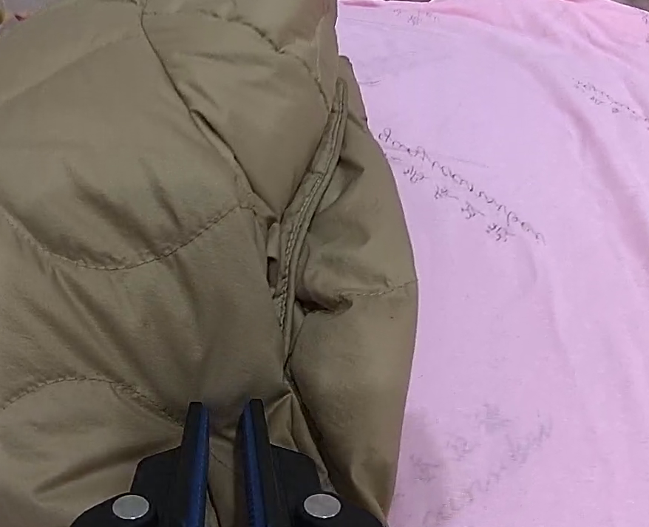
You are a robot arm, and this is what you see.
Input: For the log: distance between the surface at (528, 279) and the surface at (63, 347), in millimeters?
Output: 183mm
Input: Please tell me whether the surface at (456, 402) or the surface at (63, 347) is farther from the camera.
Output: the surface at (456, 402)
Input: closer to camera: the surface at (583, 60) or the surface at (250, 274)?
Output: the surface at (250, 274)
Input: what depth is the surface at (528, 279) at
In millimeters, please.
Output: 192mm
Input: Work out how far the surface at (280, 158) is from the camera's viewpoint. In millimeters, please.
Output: 123mm
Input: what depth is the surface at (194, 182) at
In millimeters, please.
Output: 104mm
